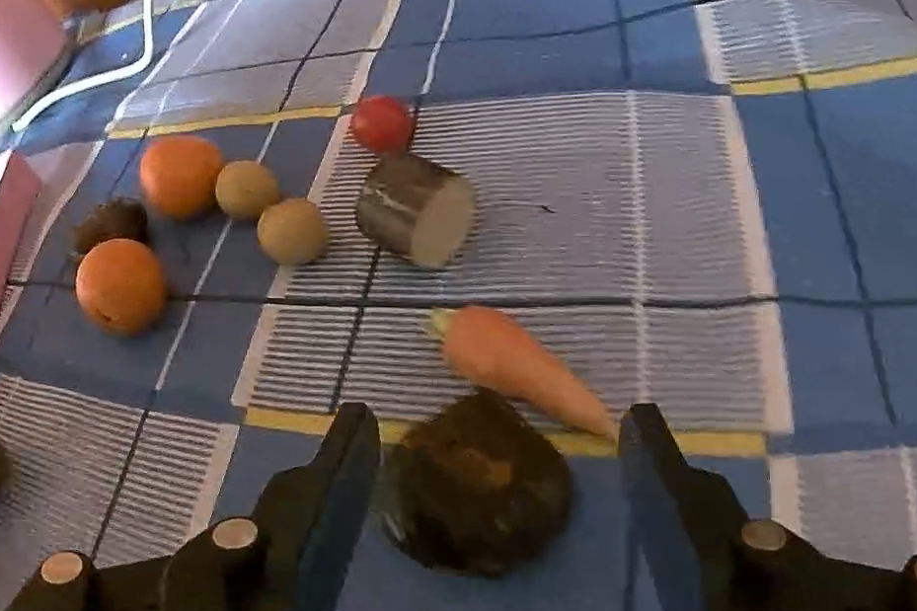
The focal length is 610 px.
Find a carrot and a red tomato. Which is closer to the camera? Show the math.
Carrot: pixel (486, 343), depth ~ 16.7 cm
Red tomato: pixel (381, 124), depth ~ 23.7 cm
Compare the depths: 16.7 < 23.7
Closer: carrot
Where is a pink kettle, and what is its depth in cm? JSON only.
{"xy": [14, 39], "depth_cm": 34.1}
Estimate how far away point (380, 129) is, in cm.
23.8
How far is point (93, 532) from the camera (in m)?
0.159
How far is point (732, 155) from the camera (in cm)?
21.4
